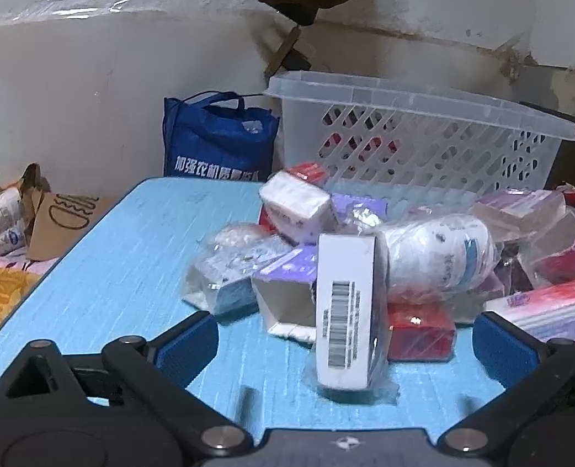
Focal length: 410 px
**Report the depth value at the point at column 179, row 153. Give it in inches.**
34.6 in.

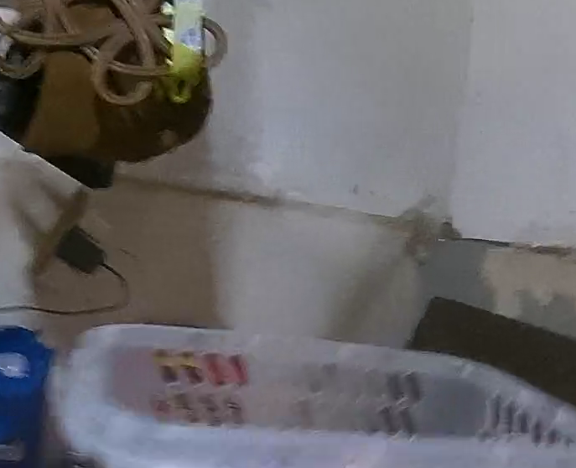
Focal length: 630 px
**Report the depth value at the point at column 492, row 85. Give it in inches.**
54.6 in.

